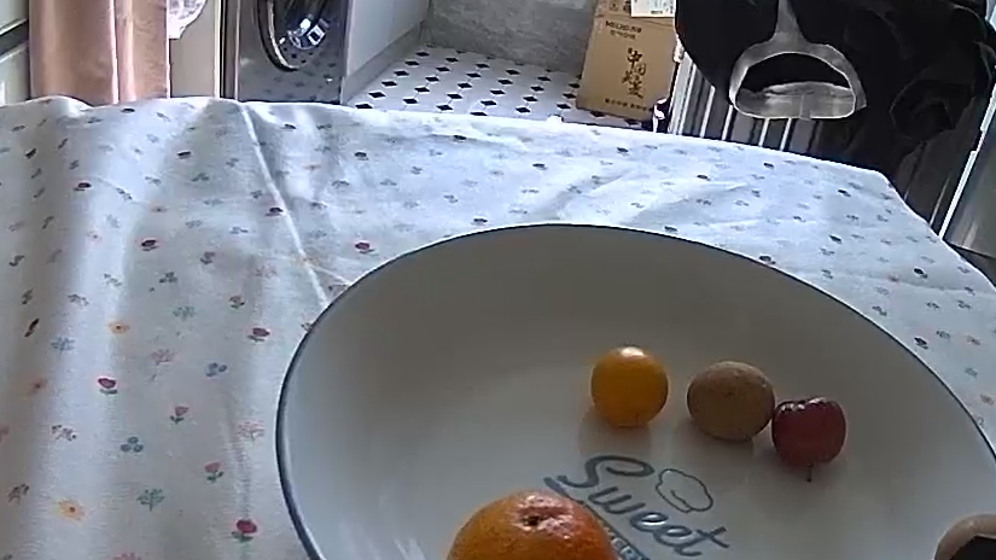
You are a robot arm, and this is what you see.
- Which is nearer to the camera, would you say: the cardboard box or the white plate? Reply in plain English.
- Pretty sure it's the white plate.
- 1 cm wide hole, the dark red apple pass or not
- Nope.
